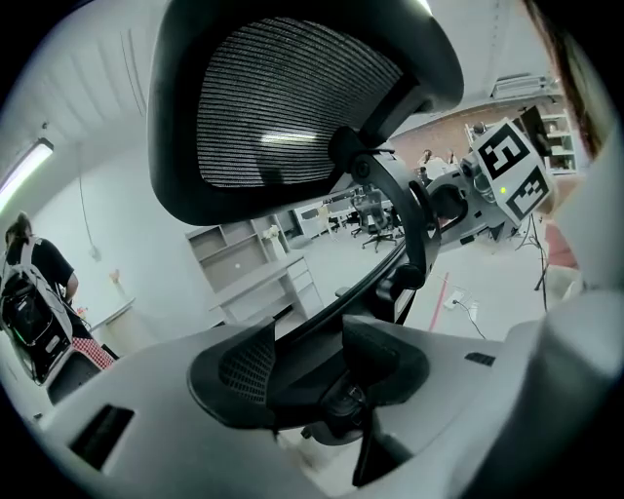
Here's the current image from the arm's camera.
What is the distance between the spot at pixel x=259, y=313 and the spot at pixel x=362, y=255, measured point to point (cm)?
184.9 cm.
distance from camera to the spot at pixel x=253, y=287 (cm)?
107.9 cm.
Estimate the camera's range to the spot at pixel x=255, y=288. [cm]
109.4 cm.
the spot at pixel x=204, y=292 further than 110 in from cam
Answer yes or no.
No.
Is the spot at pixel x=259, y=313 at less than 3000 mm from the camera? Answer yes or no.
Yes.
